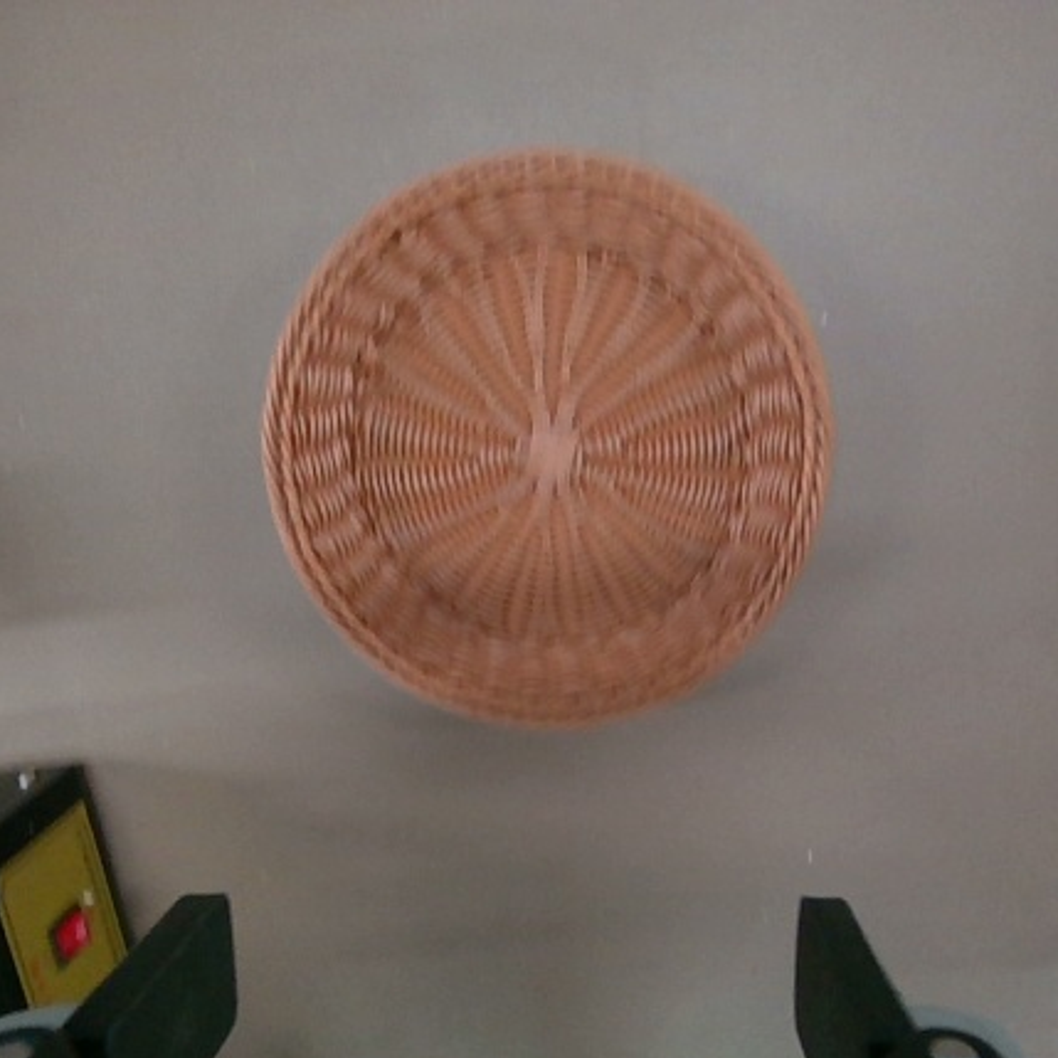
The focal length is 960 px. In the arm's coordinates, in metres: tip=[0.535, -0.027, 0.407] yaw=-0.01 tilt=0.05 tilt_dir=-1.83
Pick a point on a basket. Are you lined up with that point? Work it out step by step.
Basket: at (551, 425)
Where the gripper would land: (576, 549)
Error right in the picture ~ -0.013 m
Error up in the picture ~ 0.070 m
Picture right, in the arm's axes = (cos(yaw), sin(yaw)) = (cos(-0.01), sin(-0.01)) = (1.000, -0.010)
Picture up, in the arm's axes = (-sin(yaw), cos(yaw)) = (0.010, 1.000)
Move = error right * picture right + error up * picture up = -0.013 * (1.000, -0.010) + 0.070 * (0.010, 1.000) = (-0.012, 0.070) m
New position = tip + move = (0.535, -0.027) + (-0.012, 0.070) = (0.523, 0.043) m
Length of the move = sqrt((-0.012)**2 + 0.070**2) = 0.071 m
Lined up (within 0.02 m)? 0.071 >= 0.02, so no
